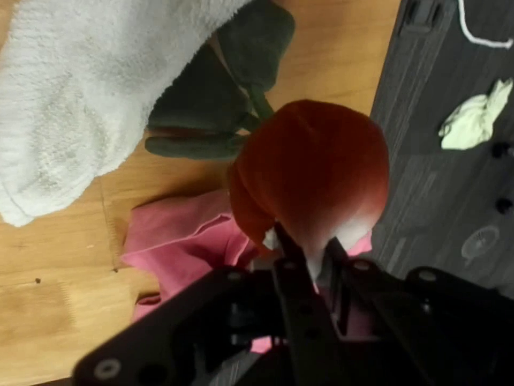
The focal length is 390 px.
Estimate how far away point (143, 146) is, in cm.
29.9
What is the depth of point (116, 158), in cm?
27.8
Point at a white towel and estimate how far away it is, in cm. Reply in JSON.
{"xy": [70, 106], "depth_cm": 24.7}
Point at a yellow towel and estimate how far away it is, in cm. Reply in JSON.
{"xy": [474, 121], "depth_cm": 134.3}
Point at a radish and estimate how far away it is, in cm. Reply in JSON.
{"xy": [316, 161], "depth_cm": 15.3}
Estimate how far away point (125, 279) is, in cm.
37.0
